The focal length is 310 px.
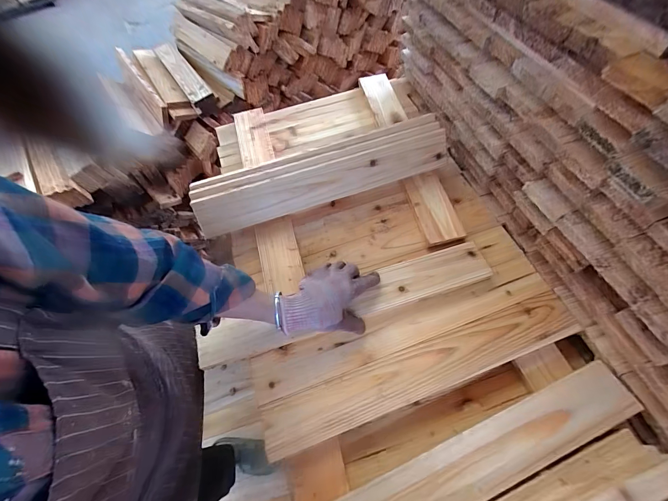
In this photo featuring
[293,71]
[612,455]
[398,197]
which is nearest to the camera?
[612,455]

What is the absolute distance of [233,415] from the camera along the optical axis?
1.063m

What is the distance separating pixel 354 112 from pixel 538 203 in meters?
0.453

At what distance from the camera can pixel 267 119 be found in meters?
0.749

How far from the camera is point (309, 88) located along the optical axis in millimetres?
1129

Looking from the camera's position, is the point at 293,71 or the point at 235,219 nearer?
the point at 235,219

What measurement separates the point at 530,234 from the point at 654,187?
0.724 ft

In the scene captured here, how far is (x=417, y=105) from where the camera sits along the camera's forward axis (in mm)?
753

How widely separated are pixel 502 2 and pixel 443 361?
21.11 inches

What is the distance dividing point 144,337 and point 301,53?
944 mm

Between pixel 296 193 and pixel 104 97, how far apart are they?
1.152 meters

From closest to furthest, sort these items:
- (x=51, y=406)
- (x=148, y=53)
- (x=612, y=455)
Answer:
(x=51, y=406) < (x=612, y=455) < (x=148, y=53)

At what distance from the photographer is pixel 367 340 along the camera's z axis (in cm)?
48.6

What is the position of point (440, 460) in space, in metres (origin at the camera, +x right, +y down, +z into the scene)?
(0.137, 0.271, 0.397)

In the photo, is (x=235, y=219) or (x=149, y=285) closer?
(x=149, y=285)

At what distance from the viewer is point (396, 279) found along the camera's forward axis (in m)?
0.516

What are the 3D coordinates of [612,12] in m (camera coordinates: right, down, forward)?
(0.311, -0.266, 0.343)

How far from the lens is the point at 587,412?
41.5cm

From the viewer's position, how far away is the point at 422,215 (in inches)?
22.93

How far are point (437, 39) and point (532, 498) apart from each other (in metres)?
0.743

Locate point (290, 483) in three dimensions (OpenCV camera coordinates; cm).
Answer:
(-5.9, 31.6, 41.7)

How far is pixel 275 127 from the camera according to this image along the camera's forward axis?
73.8 cm

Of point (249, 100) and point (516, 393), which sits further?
point (249, 100)
